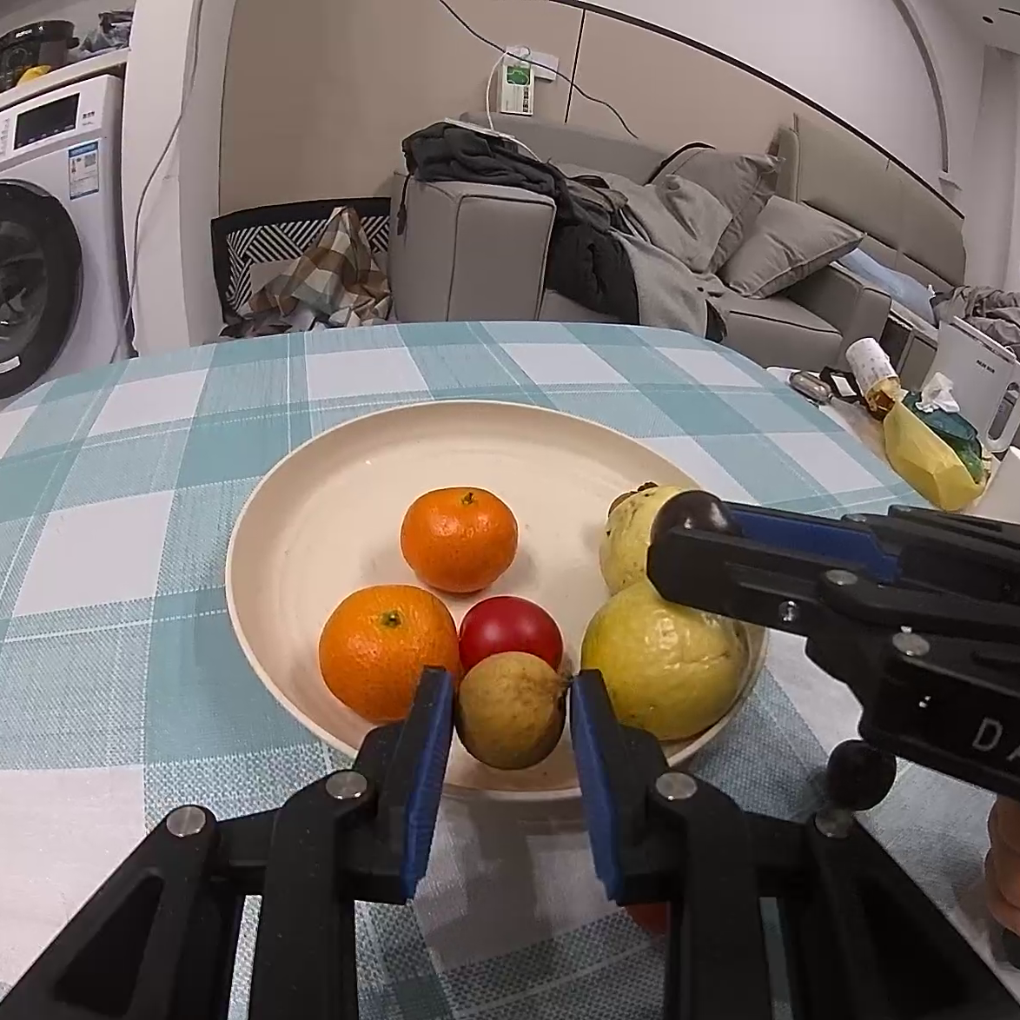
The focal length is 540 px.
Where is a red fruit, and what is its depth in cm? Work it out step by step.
Pixel: (511, 632)
Endpoints: (460, 634), (560, 631)
Apparent size = √((560 - 460)² + (634 - 631)²) = 100 px
Real size ≈ 3.2 cm
Depth = focal length · real size / apparent size = 540 · 3.2 / 100 = 17.3 cm
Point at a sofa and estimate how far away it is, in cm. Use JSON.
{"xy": [779, 327], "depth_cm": 119.3}
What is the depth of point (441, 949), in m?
0.116
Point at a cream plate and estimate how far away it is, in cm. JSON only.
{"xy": [318, 513], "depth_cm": 22.8}
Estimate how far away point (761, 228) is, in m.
1.272
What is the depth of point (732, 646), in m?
0.144
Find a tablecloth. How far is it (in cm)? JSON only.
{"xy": [92, 539], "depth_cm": 20.9}
